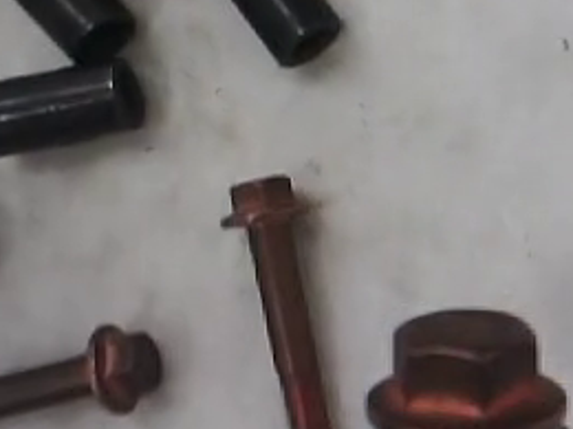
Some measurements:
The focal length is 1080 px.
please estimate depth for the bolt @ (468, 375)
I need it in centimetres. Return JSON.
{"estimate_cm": 9.7}

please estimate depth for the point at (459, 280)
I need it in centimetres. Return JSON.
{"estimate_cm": 23.9}

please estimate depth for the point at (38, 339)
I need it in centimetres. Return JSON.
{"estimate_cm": 25.8}

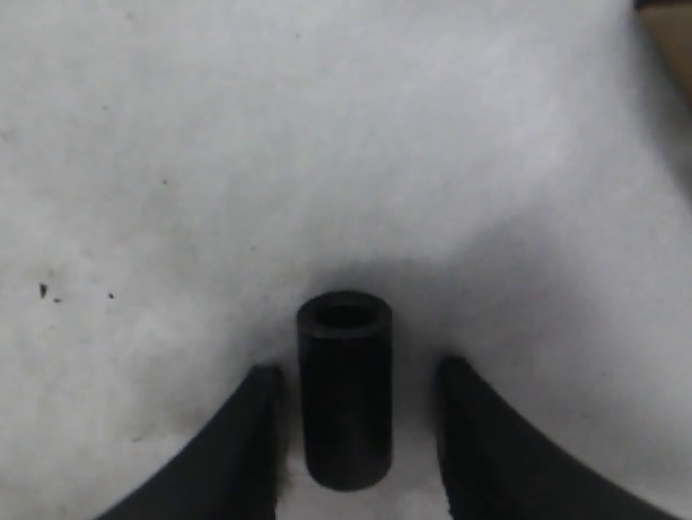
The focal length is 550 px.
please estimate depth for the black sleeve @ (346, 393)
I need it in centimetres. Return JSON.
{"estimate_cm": 9.8}

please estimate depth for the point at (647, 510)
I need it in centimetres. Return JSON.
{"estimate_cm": 6.8}

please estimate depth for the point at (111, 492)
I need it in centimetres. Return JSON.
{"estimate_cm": 12.9}

